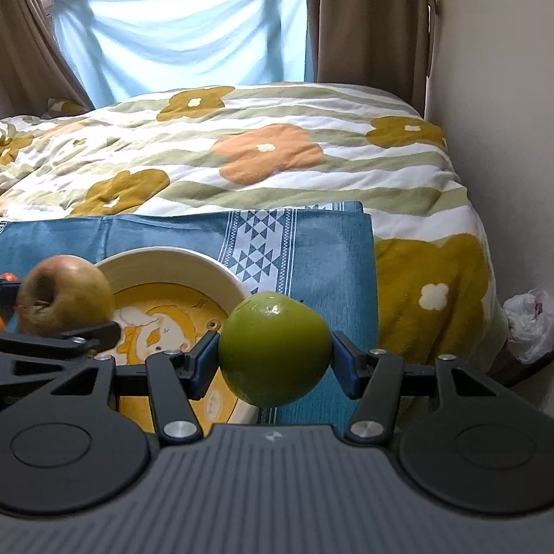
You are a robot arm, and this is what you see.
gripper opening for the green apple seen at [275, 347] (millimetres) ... 47
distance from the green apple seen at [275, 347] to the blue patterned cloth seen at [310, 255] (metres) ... 0.173
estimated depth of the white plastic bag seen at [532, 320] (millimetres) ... 483
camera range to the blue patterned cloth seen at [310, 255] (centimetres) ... 28.3
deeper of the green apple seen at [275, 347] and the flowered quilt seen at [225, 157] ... flowered quilt
